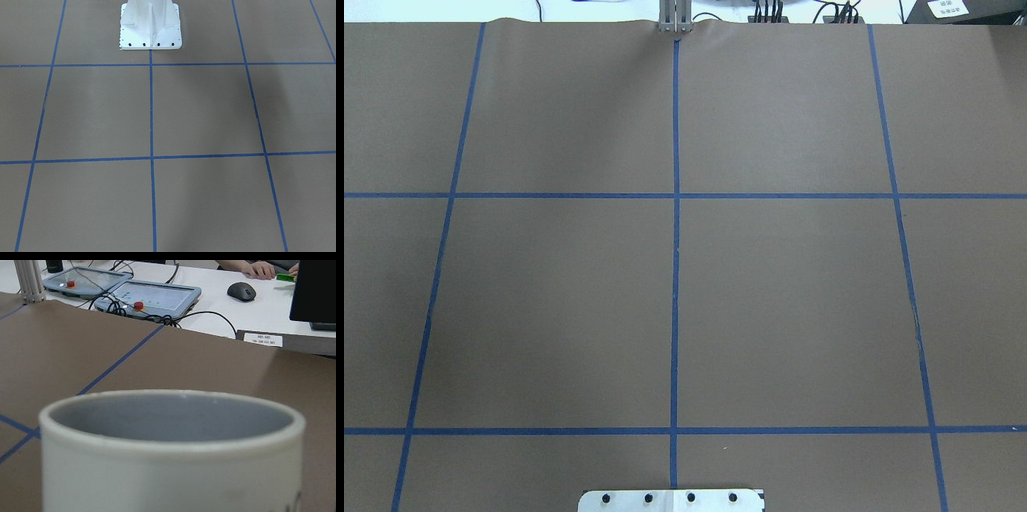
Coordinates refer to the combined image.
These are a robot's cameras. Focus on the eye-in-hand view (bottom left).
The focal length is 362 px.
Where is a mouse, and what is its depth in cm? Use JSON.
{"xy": [240, 291], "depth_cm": 116.4}
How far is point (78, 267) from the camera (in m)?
1.510
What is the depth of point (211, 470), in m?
0.094
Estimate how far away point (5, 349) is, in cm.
78.2
